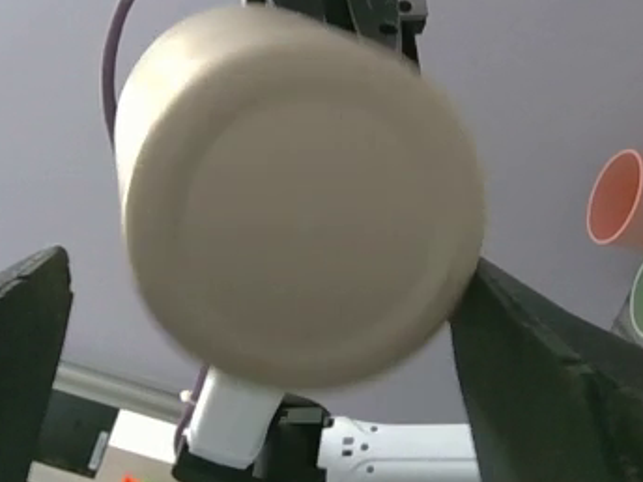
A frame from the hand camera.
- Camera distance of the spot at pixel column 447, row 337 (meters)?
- That's 0.849 m.
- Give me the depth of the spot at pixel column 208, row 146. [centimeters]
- About 11.1 cm from the camera.
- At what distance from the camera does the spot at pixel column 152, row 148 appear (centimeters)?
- Close to 11.1 cm.
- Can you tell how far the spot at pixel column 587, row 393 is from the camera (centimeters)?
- 8.4 cm or so.
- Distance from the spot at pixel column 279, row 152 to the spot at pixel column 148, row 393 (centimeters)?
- Best guess: 81.3 cm.
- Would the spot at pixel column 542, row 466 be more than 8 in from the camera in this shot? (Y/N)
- N.
